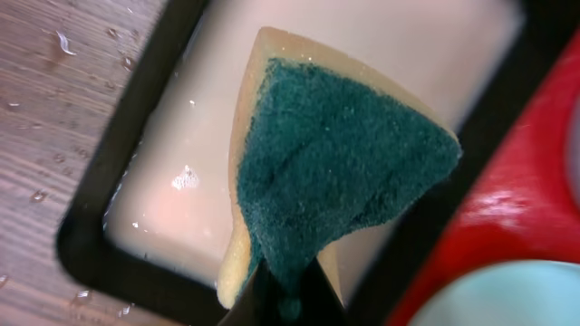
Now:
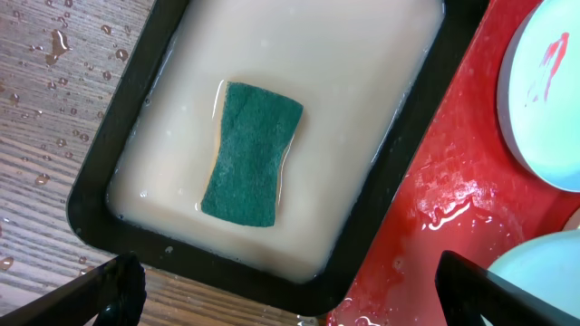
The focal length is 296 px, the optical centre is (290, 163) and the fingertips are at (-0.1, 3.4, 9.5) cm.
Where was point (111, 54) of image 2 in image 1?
[116, 62]
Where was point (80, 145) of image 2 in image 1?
[78, 162]
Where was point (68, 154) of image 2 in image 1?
[66, 171]
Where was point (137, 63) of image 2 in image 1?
[145, 71]
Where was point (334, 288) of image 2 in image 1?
out of view
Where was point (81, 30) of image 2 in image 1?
[83, 33]
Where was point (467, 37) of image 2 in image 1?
[545, 65]
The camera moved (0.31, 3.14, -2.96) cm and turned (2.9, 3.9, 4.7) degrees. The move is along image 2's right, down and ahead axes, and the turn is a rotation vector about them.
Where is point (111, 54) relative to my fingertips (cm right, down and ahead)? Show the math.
In image 1: (116, 62)
Lens distortion: small
Corrected for the turn = (116, 62) rotated by (-2.9, -3.9, -4.7) degrees = (83, 90)
Shift in y = 90 - 54 = 36 px
Pixels from centre = 90 - 163 = -73 px
Depth = (focal length × move down - pixels from centre × move ahead) / shift = (296 × 3.14 - (-73) × (-2.96)) / 36 = (929.44 - 216.08) / 36 = 713.36 / 36 = 19.8 cm
Right of the camera ≈ -12.1 cm
Down from the camera ≈ -7.4 cm
Offset = (right, down, depth) - fingertips = (-12.1, -7.4, 19.8) - (-0.1, 3.4, 9.5) = (-12.0, -10.8, 10.3) cm
Is that point where the fingertips would close? no
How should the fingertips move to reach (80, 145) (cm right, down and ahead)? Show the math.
In image 1: (78, 162)
Lens distortion: small
Corrected for the turn = (78, 162) rotated by (-2.9, -3.9, -4.7) degrees = (47, 197)
Shift in y = 197 - 145 = 52 px
Pixels from centre = 197 - 163 = 34 px
Depth = (focal length × move down - pixels from centre × move ahead) / shift = (296 × 3.14 - 34 × (-2.96)) / 52 = (929.44 - (-100.64)) / 52 = 1030.08 / 52 = 19.8 cm
Right of the camera ≈ -14.3 cm
Down from the camera ≈ -1.3 cm
Offset = (right, down, depth) - fingertips = (-14.3, -1.3, 19.8) - (-0.1, 3.4, 9.5) = (-14.2, -4.7, 10.3) cm
Is that point where the fingertips would close? no
